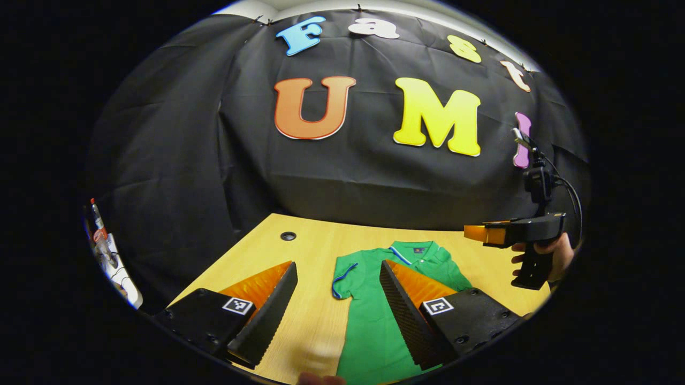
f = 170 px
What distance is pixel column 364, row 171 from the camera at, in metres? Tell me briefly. Pixel column 364, row 171 appears at a camera distance of 0.573 m.
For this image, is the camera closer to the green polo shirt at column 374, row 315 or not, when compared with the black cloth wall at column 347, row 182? Yes.
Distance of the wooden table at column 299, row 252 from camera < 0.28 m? No.
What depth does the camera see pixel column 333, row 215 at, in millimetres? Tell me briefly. The z-distance from the camera to pixel column 333, row 215 is 648 mm.
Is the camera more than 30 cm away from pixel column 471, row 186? Yes.
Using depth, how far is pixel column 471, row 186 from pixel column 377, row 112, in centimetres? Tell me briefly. The distance of pixel column 471, row 186 from pixel column 377, row 112 is about 46.3 cm.
